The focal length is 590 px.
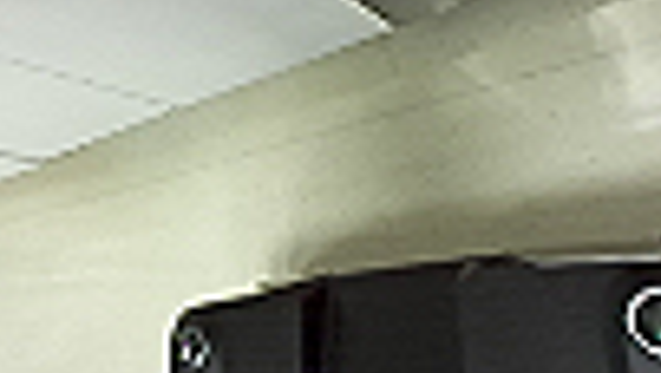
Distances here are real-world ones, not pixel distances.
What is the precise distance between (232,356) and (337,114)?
45.1cm

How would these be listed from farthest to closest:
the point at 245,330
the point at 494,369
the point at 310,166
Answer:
the point at 310,166
the point at 245,330
the point at 494,369

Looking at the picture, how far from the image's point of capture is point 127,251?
1.296 metres

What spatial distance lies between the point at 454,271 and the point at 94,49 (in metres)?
0.590

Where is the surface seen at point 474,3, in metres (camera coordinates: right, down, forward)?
(0.215, -0.276, 0.885)

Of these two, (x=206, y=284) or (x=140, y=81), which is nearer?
(x=140, y=81)

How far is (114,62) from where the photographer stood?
881 millimetres

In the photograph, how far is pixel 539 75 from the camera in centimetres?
82.3

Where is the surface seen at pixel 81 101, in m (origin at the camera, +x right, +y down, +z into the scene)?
(-0.441, -0.151, 1.025)

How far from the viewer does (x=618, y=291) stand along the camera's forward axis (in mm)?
498

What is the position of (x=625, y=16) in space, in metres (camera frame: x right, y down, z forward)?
(0.380, -0.221, 0.772)

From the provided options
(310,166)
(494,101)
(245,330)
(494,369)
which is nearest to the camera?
(494,369)

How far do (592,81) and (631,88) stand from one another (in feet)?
0.155

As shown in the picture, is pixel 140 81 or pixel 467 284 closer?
pixel 467 284

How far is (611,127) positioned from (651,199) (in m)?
0.102

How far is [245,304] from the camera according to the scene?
0.741 m

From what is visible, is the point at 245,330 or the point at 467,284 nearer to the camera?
the point at 467,284

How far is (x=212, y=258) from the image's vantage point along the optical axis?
1.144 meters

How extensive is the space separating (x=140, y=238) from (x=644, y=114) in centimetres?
98.5

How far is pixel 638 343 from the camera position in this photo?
1.581ft

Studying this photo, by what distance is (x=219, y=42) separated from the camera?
2.775 feet

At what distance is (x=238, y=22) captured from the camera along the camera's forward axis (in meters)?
0.796

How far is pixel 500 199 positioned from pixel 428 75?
0.223 m
